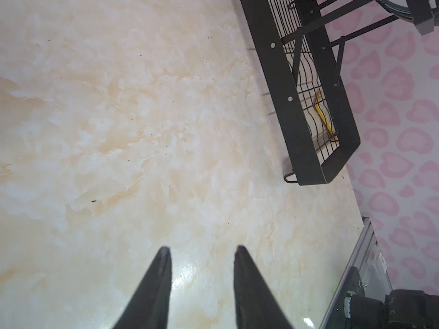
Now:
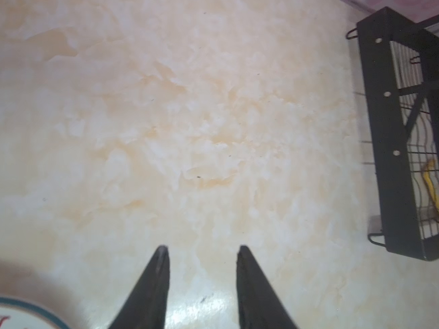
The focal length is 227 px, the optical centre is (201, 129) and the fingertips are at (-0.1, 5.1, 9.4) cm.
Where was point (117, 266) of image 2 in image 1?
out of view
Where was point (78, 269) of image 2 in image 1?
out of view
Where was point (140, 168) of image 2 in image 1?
out of view
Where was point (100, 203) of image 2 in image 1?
out of view
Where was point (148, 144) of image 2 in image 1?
[2, 192]
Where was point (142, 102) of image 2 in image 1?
out of view
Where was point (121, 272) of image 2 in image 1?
out of view
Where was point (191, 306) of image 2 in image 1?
out of view
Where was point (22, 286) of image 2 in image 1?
out of view
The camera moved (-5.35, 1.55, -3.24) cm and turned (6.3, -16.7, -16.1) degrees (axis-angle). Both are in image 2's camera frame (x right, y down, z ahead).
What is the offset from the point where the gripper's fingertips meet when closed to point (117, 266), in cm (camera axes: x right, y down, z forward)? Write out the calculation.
Same point in image 1: out of view, so can't triangulate
Depth by eye ≈ 22.0 cm
Right of the camera ≈ -8.2 cm
Down from the camera ≈ 12.5 cm
Offset = (right, down, depth) - fingertips = (-8.2, 12.5, 22.0) - (-0.1, 5.1, 9.4) = (-8.1, 7.4, 12.6) cm
Between the fingers? no
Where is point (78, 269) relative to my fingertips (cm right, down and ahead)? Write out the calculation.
Same point in image 1: out of view, so can't triangulate
Depth by eye ≈ 20.6 cm
Right of the camera ≈ -11.2 cm
Down from the camera ≈ 11.9 cm
Offset = (right, down, depth) - fingertips = (-11.2, 11.9, 20.6) - (-0.1, 5.1, 9.4) = (-11.1, 6.8, 11.2) cm
Between the fingers? no
